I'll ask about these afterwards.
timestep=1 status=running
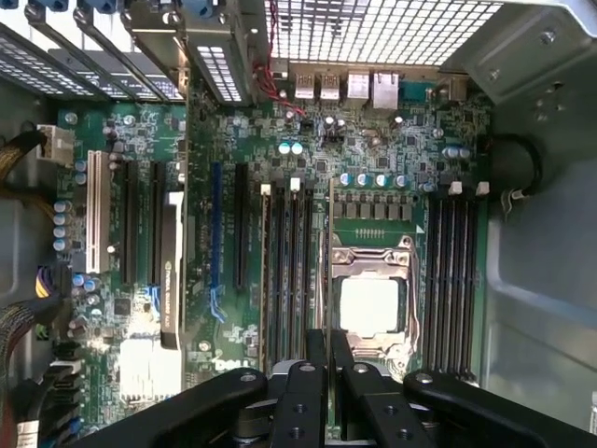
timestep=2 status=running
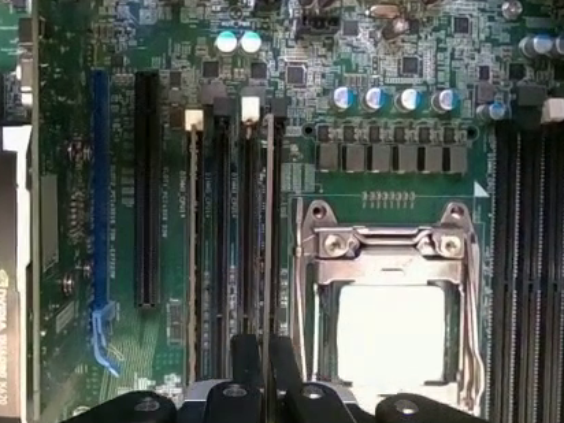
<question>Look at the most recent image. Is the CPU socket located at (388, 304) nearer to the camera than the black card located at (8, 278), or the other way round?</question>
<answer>black card</answer>
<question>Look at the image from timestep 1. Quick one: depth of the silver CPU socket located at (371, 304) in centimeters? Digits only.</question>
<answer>27.0</answer>
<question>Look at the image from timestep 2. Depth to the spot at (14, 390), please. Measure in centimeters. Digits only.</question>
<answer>13.8</answer>
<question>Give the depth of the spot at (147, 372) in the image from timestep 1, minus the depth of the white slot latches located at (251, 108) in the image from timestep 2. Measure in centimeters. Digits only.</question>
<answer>7.2</answer>
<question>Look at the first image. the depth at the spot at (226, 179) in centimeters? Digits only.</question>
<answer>27.1</answer>
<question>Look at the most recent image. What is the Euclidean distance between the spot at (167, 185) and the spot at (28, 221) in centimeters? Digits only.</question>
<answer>7.6</answer>
